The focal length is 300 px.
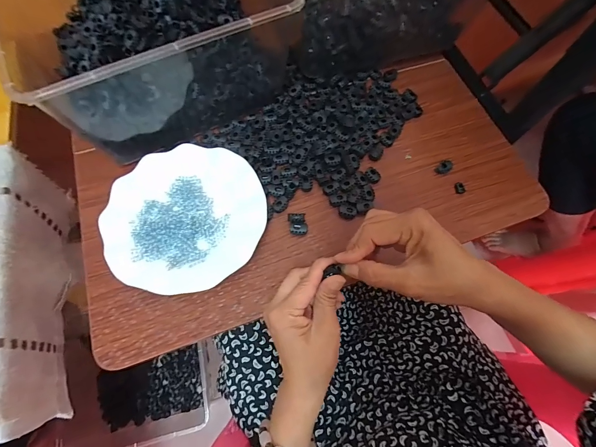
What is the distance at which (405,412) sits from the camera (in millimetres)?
398

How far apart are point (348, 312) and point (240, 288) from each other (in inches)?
10.84

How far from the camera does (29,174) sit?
0.456 meters

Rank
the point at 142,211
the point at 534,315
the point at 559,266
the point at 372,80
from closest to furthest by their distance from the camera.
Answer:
the point at 534,315 < the point at 142,211 < the point at 372,80 < the point at 559,266

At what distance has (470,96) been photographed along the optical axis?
458mm

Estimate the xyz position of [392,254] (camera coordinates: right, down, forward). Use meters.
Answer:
(0.097, 0.033, 0.308)

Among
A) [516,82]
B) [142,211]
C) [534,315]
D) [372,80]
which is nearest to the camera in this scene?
[534,315]

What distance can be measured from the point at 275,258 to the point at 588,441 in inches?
12.85

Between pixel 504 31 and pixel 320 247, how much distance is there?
1.431ft

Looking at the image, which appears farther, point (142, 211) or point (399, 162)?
point (399, 162)

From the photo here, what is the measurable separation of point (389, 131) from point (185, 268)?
325 mm

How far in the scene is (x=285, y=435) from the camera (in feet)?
0.857

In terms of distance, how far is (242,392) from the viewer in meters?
0.396

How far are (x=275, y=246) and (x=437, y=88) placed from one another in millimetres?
371

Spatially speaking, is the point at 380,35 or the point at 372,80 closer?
the point at 380,35

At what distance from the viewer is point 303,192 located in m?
0.392

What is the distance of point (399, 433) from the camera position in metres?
0.348

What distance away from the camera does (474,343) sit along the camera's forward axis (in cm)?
44.1

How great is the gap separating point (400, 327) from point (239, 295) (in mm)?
272

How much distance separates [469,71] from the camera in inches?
20.16

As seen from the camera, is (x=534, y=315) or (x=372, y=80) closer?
(x=534, y=315)

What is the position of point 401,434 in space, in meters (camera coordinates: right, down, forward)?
(0.120, 0.245, 0.346)

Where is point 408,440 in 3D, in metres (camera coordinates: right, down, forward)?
(0.125, 0.246, 0.339)
